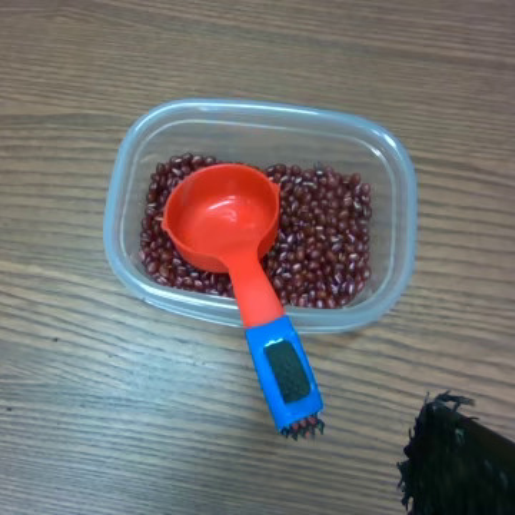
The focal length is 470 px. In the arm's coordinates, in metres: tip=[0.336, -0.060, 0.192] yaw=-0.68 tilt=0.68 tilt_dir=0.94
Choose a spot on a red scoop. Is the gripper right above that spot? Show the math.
Red scoop: at (221, 212)
Spot straight below the gripper: (204, 390)
Gap right in the picture ≈ 0.010 m
Gap up in the picture ≈ 0.105 m
Picture right, in the arm's axes = (cos(yaw), sin(yaw)) = (cos(-0.68), sin(-0.68)) = (0.778, -0.629)
Picture up, in the arm's axes = (-sin(yaw), cos(yaw)) = (0.629, 0.778)
Move = gap right × picture right + gap up × picture up = 0.010 × (0.778, -0.629) + 0.105 × (0.629, 0.778) = (0.074, 0.075) m
Goal = tip + move = (0.336, -0.060) + (0.074, 0.075) = (0.410, 0.015) m
Distance to move = √(0.074² + 0.075²) = 0.105 m
Lined up (within 0.02 m)? 0.105 ≥ 0.02, so no
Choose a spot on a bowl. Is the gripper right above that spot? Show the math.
Bowl: at (256, 133)
Spot straight below the gripper: (204, 390)
Gap right in the picture ≈ 0.031 m
Gap up in the picture ≈ 0.145 m
Picture right, in the arm's axes = (cos(yaw), sin(yaw)) = (cos(-0.68), sin(-0.68)) = (0.778, -0.629)
Picture up, in the arm's axes = (-sin(yaw), cos(yaw)) = (0.629, 0.778)
Move = gap right × picture right + gap up × picture up = 0.031 × (0.778, -0.629) + 0.145 × (0.629, 0.778) = (0.115, 0.093) m
Goal = tip + move = (0.336, -0.060) + (0.115, 0.093) = (0.451, 0.033) m
Distance to move = √(0.115² + 0.093²) = 0.148 m
Lined up (within 0.02 m)? 0.148 ≥ 0.02, so no
